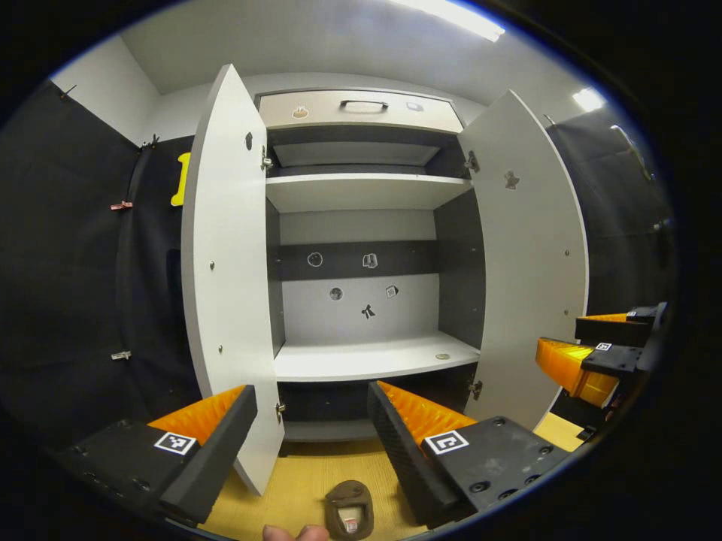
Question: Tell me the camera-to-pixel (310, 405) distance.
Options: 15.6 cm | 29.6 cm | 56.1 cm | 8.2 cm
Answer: 56.1 cm

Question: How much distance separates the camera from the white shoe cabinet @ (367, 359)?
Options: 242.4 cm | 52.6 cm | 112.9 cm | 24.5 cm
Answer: 52.6 cm

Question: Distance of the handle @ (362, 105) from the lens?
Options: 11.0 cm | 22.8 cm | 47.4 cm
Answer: 47.4 cm

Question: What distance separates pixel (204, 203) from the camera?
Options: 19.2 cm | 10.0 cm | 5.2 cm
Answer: 19.2 cm

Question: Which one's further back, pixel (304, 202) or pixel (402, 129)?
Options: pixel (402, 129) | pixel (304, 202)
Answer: pixel (304, 202)

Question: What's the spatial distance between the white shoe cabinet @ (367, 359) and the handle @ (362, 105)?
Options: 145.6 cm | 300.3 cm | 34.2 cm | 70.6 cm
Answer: 70.6 cm

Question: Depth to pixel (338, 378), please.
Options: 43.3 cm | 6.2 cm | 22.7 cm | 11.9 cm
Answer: 43.3 cm

